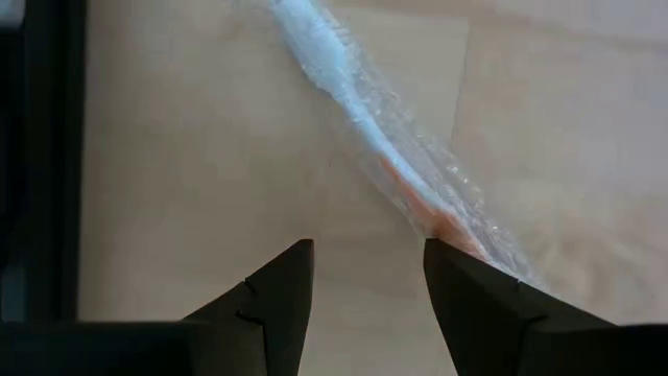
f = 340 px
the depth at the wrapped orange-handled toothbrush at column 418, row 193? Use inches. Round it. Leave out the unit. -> 5
